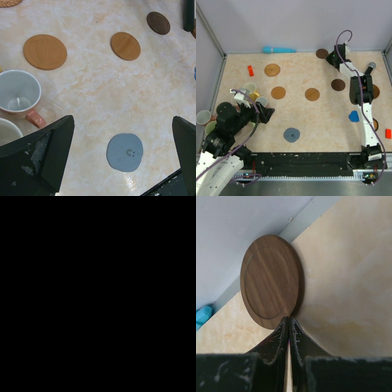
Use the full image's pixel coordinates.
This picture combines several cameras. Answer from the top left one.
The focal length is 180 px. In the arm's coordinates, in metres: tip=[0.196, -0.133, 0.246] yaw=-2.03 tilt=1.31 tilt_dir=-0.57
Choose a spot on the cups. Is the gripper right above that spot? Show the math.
Cups: at (16, 92)
Going straight down, the gripper lands at: (76, 152)
Gap right in the picture ~ -0.124 m
Gap up in the picture ~ 0.096 m
Picture right, in the arm's axes = (cos(yaw), sin(yaw)) = (cos(-2.03), sin(-2.03)) = (-0.443, -0.896)
Picture up, in the arm's axes = (-sin(yaw), cos(yaw)) = (0.896, -0.443)
Move = gap right * picture right + gap up * picture up = -0.124 * (-0.443, -0.896) + 0.096 * (0.896, -0.443) = (0.141, 0.069) m
New position = tip + move = (0.196, -0.133) + (0.141, 0.069) = (0.337, -0.064) m
Length of the move = sqrt(0.141**2 + 0.069**2) = 0.157 m
Lined up (within 0.02 m)? 0.157 >= 0.02, so no
